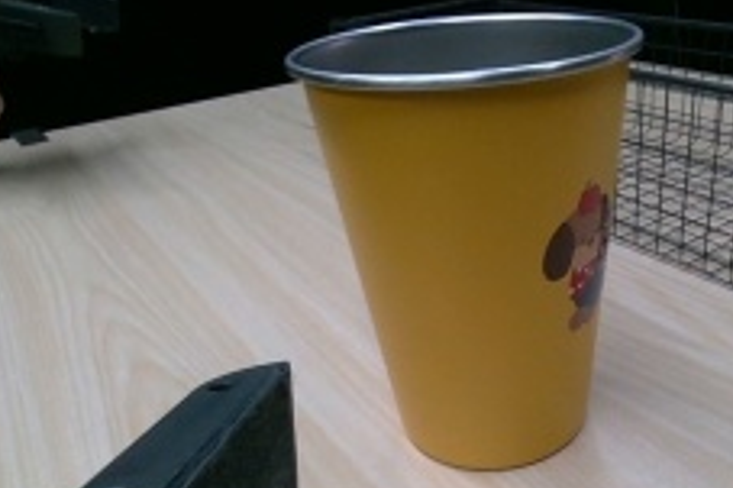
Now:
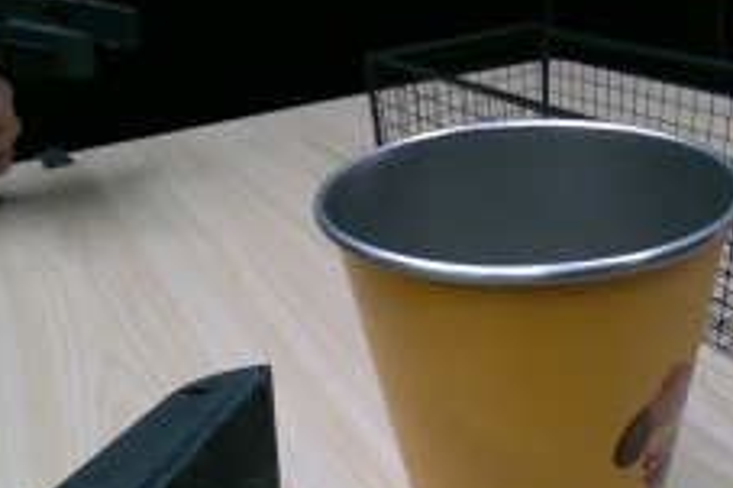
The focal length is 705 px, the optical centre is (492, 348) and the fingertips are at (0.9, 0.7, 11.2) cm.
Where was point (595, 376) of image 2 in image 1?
[522, 182]
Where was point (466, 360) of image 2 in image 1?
[415, 170]
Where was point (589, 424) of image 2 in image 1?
[520, 232]
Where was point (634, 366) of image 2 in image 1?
[554, 178]
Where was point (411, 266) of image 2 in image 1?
[365, 82]
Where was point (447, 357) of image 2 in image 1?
[399, 170]
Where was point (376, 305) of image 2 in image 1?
[336, 134]
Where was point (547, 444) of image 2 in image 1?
[486, 252]
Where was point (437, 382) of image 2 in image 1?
[392, 199]
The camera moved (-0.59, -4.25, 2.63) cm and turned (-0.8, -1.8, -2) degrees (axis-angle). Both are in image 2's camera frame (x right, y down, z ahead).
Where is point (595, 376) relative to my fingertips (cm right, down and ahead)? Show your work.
Match in image 1: (522, 182)
Lens distortion: small
Corrected for the turn = (522, 182) rotated by (0.8, 1.8, 2) degrees = (550, 173)
Shift in y = 173 - 376 = -203 px
Pixels from centre = 173 - 348 = -175 px
Depth = (focal length × move down - pixels from centre × move ahead) / shift = (705 × (-4.25) - (-175) × 2.63) / (-203) = (-2996.25 - (-460.25)) / (-203) = -2536 / (-203) = 12.5 cm
Right of the camera = (x - centre x) × depth / focal length = (595 - 492) × 12.5 / 705 = 1.8 cm
Down from the camera = (y - centre y) × depth / focal length = (376 - 348) × 12.5 / 705 = 0.5 cm
Offset = (right, down, depth) - fingertips = (1.8, 0.5, 12.5) - (0.9, 0.7, 11.2) = (0.9, -0.2, 1.3) cm
Between the fingers? maybe
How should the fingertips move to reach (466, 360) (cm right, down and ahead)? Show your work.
Match in image 1: (415, 170)
Lens distortion: small
Corrected for the turn = (415, 170) rotated by (0.8, 1.8, 2) degrees = (444, 158)
Shift in y = 158 - 360 = -202 px
Pixels from centre = 158 - 348 = -190 px
Depth = (focal length × move down - pixels from centre × move ahead) / shift = (705 × (-4.25) - (-190) × 2.63) / (-202) = (-2996.25 - (-499.7)) / (-202) = -2496.55 / (-202) = 12.4 cm
Right of the camera = (x - centre x) × depth / focal length = (466 - 492) × 12.4 / 705 = -0.5 cm
Down from the camera = (y - centre y) × depth / focal length = (360 - 348) × 12.4 / 705 = 0.2 cm
Offset = (right, down, depth) - fingertips = (-0.5, 0.2, 12.4) - (0.9, 0.7, 11.2) = (-1.4, -0.5, 1.2) cm
Between the fingers? maybe
